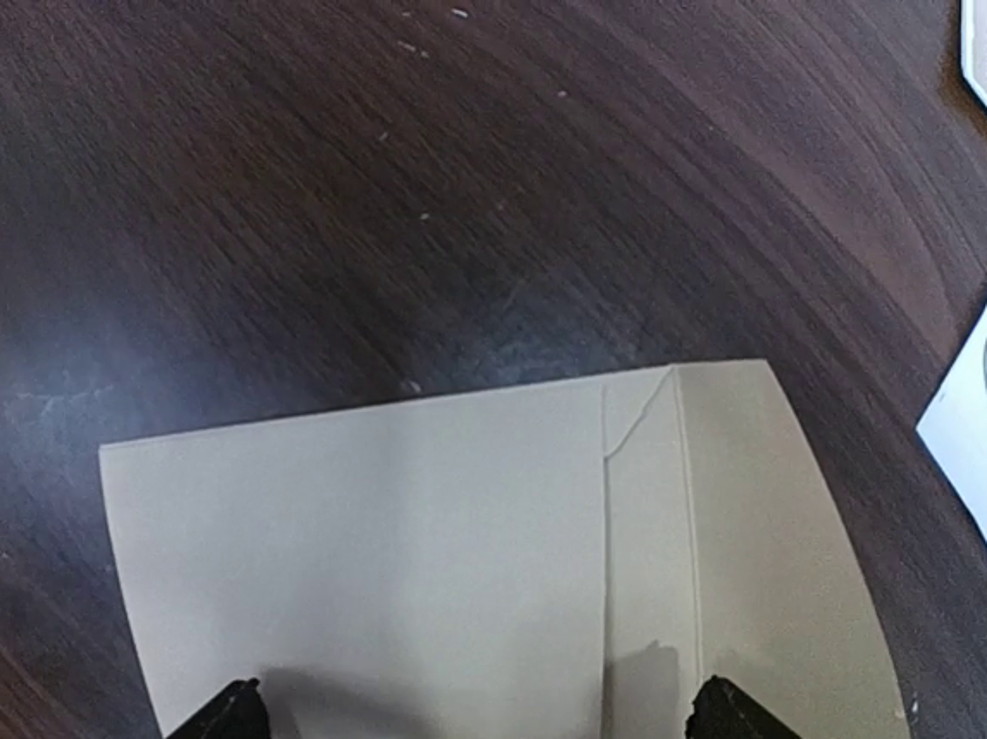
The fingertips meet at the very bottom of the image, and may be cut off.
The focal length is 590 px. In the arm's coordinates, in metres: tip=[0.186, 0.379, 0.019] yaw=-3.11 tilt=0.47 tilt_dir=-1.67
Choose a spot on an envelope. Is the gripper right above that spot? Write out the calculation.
Envelope: pixel (486, 593)
Where the gripper would land: (476, 704)
Error right in the picture ≈ 0.002 m
Error up in the picture ≈ 0.022 m
Picture right, in the arm's axes = (cos(yaw), sin(yaw)) = (cos(-3.11), sin(-3.11)) = (-1.000, -0.032)
Picture up, in the arm's axes = (-sin(yaw), cos(yaw)) = (0.032, -1.000)
Move = error right × picture right + error up × picture up = 0.002 × (-1.000, -0.032) + 0.022 × (0.032, -1.000) = (-0.001, -0.022) m
Goal = tip + move = (0.186, 0.379) + (-0.001, -0.022) = (0.185, 0.357) m
Length of the move = √((-0.001)² + (-0.022)²) = 0.022 m
Lined up (within 0.02 m)? 0.022 ≥ 0.02, so no
